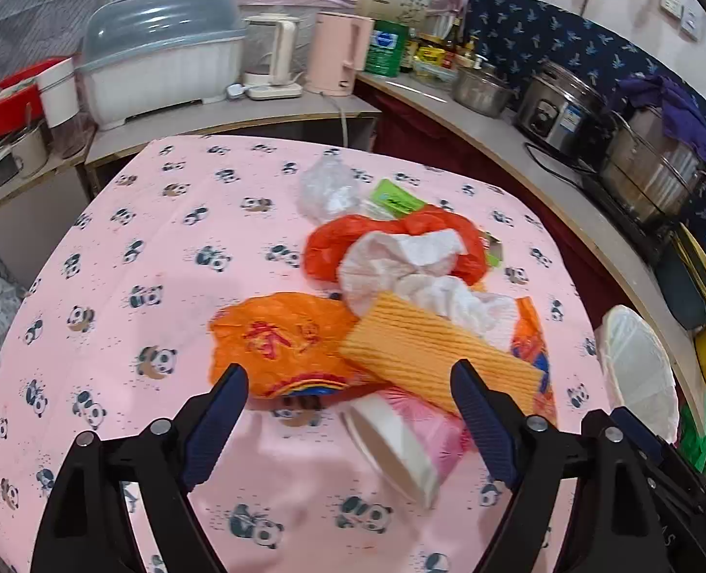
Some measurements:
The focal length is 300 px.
camera to the spot at pixel (343, 110) distance pls
(in m) Round it. Digits only. 0.63
Which of these is closer to the viewer: the spot at pixel (149, 205) or the spot at pixel (374, 418)? spot at pixel (374, 418)
What distance is the spot at pixel (528, 148) from the camera at? (in m) Round it. Digits only. 0.58
From the camera's point of view, is the spot at pixel (296, 416) or the spot at pixel (548, 139) farther away? spot at pixel (548, 139)
For the log: distance between the spot at pixel (343, 110) and the spot at pixel (548, 139)? (in m) Round it. Digits only. 0.57
What is the distance between the spot at pixel (528, 148) and the spot at pixel (236, 312), measured point to point? (in m) Round it. Digits only. 0.73
Please tell me the depth of the spot at pixel (236, 312) as seen from the camera. (in m) Round it. Digits only. 0.18
